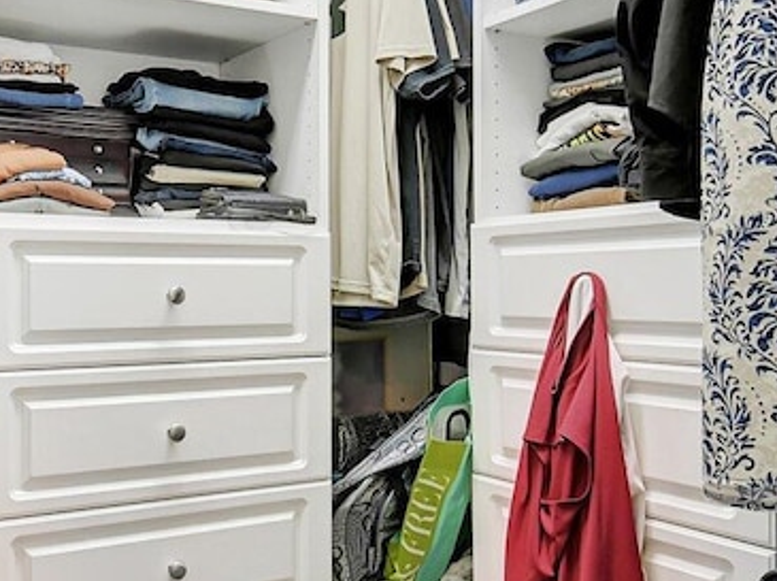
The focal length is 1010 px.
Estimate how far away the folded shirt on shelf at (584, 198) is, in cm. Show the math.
Opposite edges: (533, 203), (636, 195)
True span: about 18.1 cm
Span in pixels = sqrt((636 - 533)^2 + (203 - 195)^2) = 103 px
Distance from the camera = focal length * true span / span in pixels = 1010 * 18.1 / 103 = 177.5 cm
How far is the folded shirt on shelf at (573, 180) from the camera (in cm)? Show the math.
Opposite edges: (527, 191), (620, 169)
True span: about 17.2 cm
Span in pixels = sqrt((620 - 527)^2 + (191 - 169)^2) = 96 px
Distance from the camera = focal length * true span / span in pixels = 1010 * 17.2 / 96 = 181.0 cm
